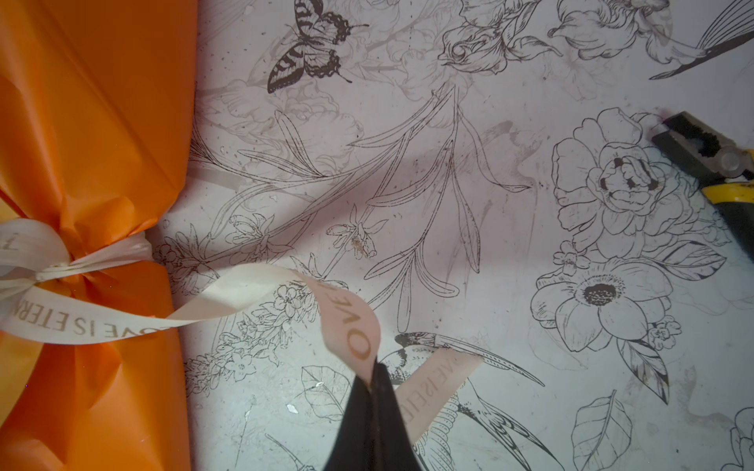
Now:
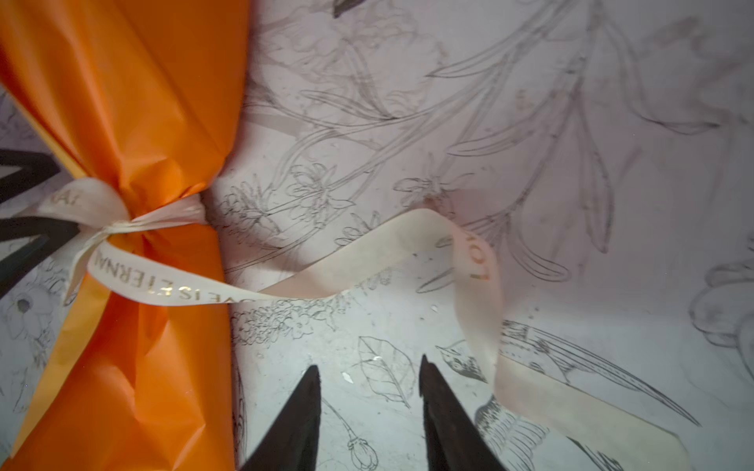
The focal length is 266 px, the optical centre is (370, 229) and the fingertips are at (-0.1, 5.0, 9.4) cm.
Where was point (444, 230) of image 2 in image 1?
[369, 265]
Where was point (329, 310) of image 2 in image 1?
[272, 347]
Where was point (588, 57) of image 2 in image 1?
[455, 140]
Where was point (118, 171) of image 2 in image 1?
[60, 211]
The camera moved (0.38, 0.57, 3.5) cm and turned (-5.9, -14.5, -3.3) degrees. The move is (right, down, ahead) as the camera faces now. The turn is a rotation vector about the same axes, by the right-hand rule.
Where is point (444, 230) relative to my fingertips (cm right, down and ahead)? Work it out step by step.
Same point in image 1: (369, 265)
Lens distortion: small, but non-square pixels can throw off triangulation
Depth ≈ 16.0 cm
Right of the camera = (x - centre x) * depth / focal length = (444 - 370) * 16.0 / 266 = 4.5 cm
Down from the camera = (y - centre y) * depth / focal length = (230 - 229) * 16.0 / 266 = 0.1 cm
Offset = (right, down, depth) - fingertips = (4.5, 0.1, 16.0) - (-0.1, 5.0, 9.4) = (4.6, -4.9, 6.6) cm
Between the fingers? no
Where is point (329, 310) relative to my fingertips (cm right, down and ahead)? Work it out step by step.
Same point in image 1: (272, 347)
Lens distortion: small
Without the rotation = (272, 347) rotated by (5.9, 14.5, 3.3) degrees = (340, 306)
Disparity in x = 340 - 329 = 11 px
Pixels from centre = 340 - 370 = -30 px
Depth = (focal length * move right - pixels from centre * move ahead) / disparity = (266 * 0.38 - (-30) * 3.5) / 11 = (101.08 - (-105)) / 11 = 206.08 / 11 = 18.7 cm
Right of the camera ≈ -2.8 cm
Down from the camera ≈ 5.4 cm
Offset = (right, down, depth) - fingertips = (-2.8, 5.4, 18.7) - (-0.1, 5.0, 9.4) = (-2.7, 0.4, 9.3) cm
Between the fingers? no
